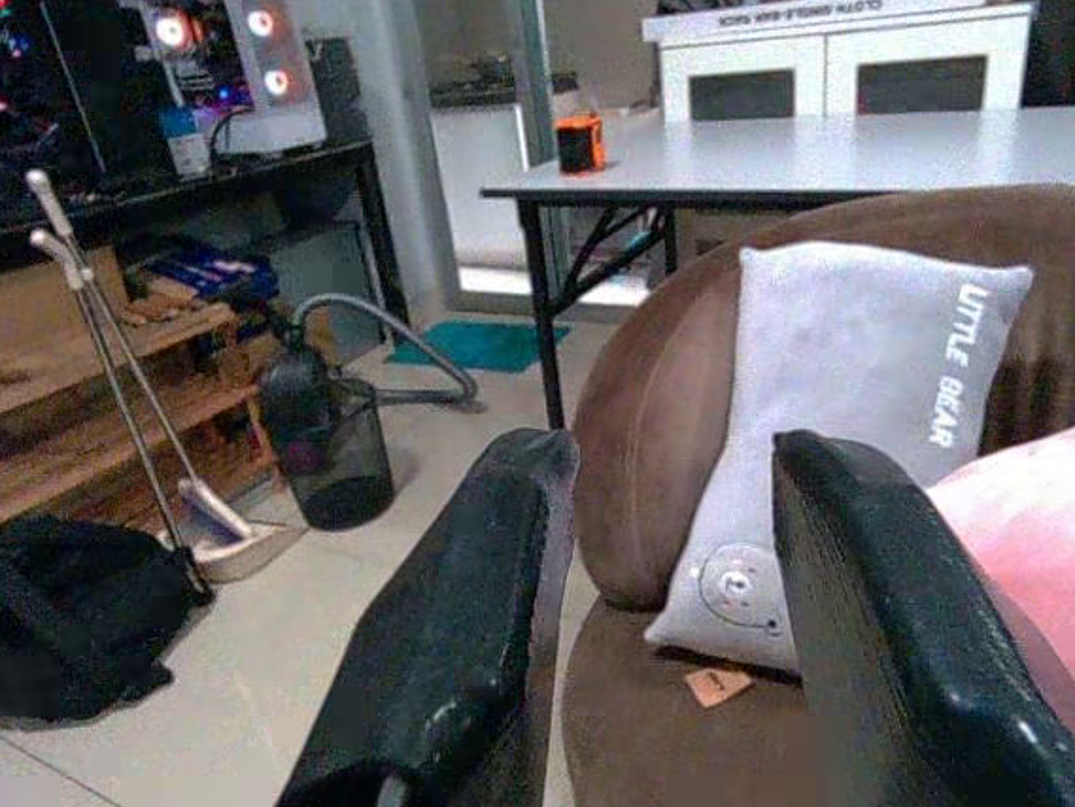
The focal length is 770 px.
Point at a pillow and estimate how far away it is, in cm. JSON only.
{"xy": [866, 344], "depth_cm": 67.5}
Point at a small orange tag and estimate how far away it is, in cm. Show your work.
Pixel: (711, 685)
Edge pixels: (693, 694), (738, 671)
Apparent span = √((738 − 693)² + (694 − 671)²) = 51 px
Actual span ≈ 4.5 cm
Depth = focal length × actual span ÷ apparent span = 770 × 4.5 ÷ 51 = 67.9 cm
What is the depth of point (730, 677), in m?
0.674
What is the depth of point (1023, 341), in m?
0.780
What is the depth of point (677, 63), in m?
1.616
